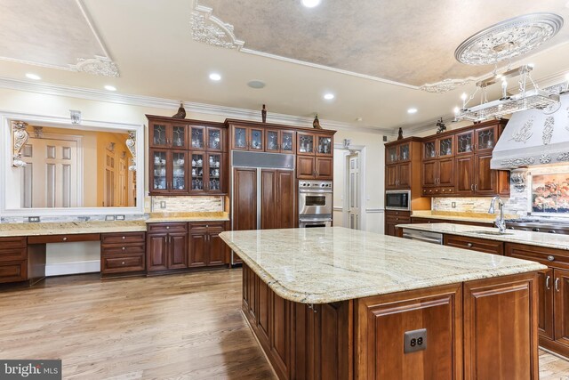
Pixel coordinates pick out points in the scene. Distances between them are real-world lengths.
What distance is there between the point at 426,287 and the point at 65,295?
14.0 ft

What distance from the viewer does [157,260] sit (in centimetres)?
425

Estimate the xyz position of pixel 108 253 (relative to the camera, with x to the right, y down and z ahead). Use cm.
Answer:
(-270, 97, 402)

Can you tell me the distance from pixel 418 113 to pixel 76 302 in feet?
21.0

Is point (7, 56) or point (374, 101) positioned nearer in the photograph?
point (7, 56)

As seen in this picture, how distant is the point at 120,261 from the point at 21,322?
1.46m

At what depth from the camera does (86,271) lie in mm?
4355

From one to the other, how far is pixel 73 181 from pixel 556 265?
6.85 metres

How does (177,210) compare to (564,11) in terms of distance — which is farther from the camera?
(177,210)

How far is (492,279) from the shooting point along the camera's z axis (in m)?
1.34

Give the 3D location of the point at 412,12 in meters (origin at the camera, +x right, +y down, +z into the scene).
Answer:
(1.15, -1.59, 2.35)

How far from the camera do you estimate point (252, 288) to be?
8.20ft

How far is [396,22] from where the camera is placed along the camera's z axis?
8.20 ft

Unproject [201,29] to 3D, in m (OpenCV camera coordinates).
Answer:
(-0.84, -1.62, 2.65)

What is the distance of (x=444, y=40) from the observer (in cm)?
276

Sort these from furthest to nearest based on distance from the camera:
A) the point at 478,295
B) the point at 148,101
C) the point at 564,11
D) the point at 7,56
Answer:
the point at 148,101
the point at 7,56
the point at 564,11
the point at 478,295

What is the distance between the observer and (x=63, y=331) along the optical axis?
247 cm

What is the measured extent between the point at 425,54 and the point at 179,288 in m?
4.34

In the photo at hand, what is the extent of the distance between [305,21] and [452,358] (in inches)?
109

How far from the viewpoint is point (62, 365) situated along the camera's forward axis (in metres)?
1.98

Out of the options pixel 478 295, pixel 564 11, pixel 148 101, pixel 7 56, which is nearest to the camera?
pixel 478 295

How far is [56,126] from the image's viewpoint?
13.8 ft

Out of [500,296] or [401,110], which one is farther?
[401,110]
